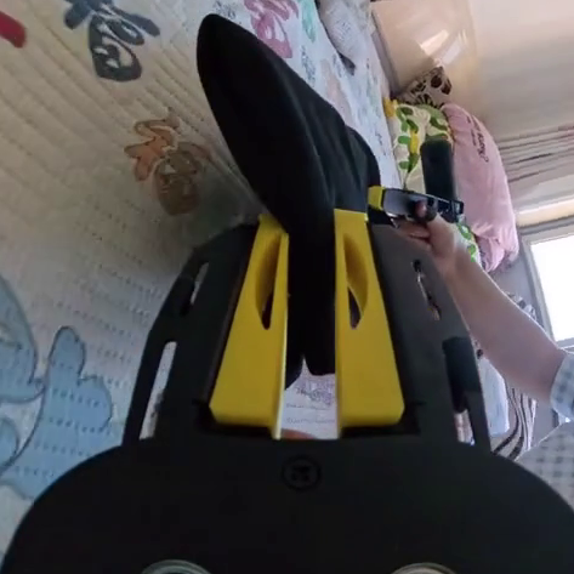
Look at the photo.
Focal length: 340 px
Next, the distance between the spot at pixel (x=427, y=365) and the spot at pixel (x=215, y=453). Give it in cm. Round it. Best guess: 5cm.
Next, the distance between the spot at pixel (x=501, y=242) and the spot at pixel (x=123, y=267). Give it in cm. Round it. Best guess: 169cm.
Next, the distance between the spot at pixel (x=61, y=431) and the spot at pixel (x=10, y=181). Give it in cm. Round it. Best guess: 12cm.
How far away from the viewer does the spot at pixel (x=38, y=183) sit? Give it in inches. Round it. Around 5in.
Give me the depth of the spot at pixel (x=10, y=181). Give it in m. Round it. About 0.12m.
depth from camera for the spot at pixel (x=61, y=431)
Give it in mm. Roughly 141mm from the viewpoint.
